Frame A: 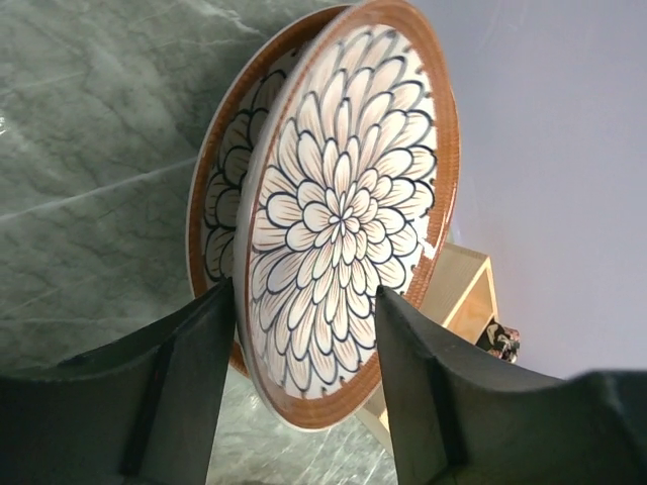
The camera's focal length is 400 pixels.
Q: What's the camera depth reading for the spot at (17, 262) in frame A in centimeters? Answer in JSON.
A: {"answer_cm": 14}
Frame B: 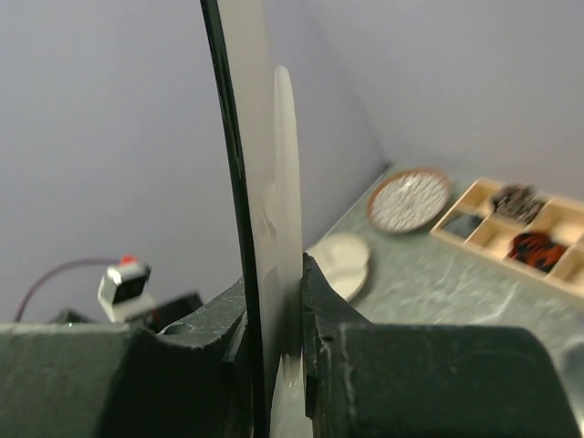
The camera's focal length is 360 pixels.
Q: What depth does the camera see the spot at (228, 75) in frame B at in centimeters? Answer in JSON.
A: {"answer_cm": 7}
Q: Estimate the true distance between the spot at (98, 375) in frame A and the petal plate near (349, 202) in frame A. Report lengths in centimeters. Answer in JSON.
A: {"answer_cm": 17}
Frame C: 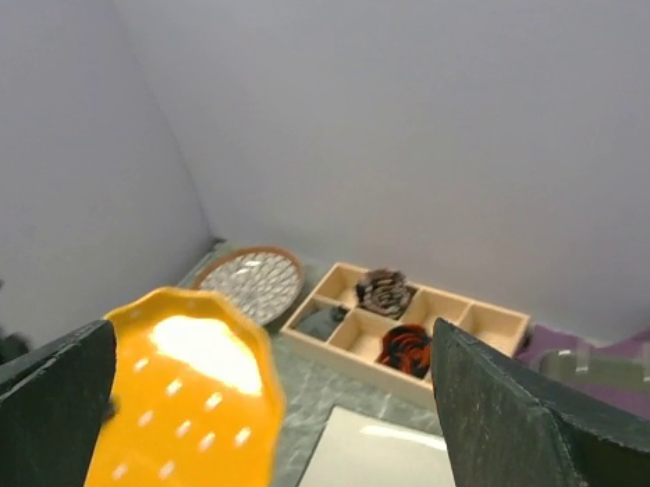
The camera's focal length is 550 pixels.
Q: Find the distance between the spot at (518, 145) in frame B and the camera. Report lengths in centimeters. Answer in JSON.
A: {"answer_cm": 67}
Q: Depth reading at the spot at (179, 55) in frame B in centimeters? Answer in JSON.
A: {"answer_cm": 71}
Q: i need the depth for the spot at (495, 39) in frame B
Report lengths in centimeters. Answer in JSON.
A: {"answer_cm": 55}
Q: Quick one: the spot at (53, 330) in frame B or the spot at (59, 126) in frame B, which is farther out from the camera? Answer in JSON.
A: {"answer": "spot at (59, 126) in frame B"}
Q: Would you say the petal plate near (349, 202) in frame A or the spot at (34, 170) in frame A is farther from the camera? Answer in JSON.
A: {"answer": "petal plate near (349, 202) in frame A"}
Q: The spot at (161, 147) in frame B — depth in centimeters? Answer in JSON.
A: {"answer_cm": 74}
